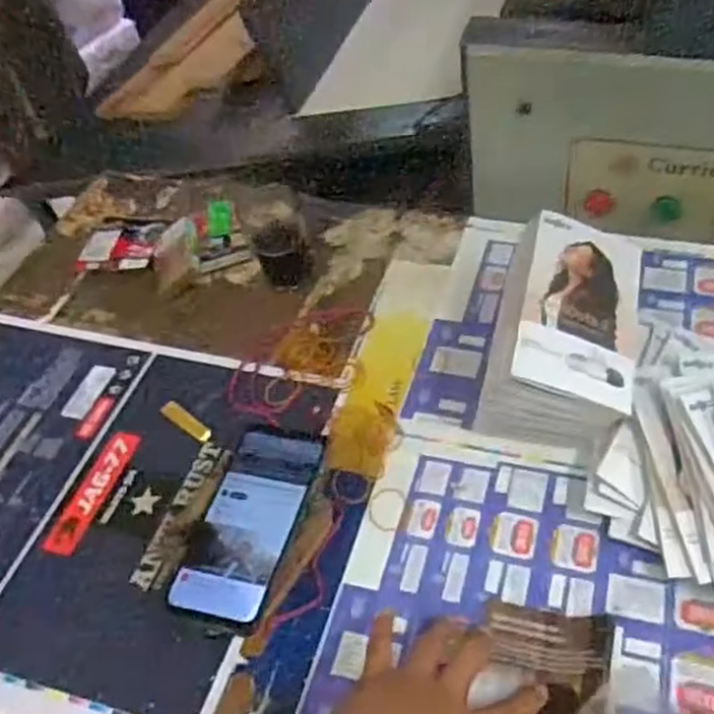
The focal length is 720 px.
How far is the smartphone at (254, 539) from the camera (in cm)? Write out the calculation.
Opposite edges: (284, 433), (205, 617)
True size across the view ~ 15.3 cm
Size in the image = sqrt((284 - 205)**2 + (617 - 433)**2) = 200 px
Distance = focal length * true size / size in the image = 720 * 15.3 / 200 = 55.1 cm
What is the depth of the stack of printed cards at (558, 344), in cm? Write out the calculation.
Opposite edges: (593, 227), (547, 443)
True size across the view ~ 19.3 cm
Size in the image = sqrt((593 - 547)**2 + (443 - 227)**2) = 221 px
Distance = focal length * true size / size in the image = 720 * 19.3 / 221 = 62.9 cm
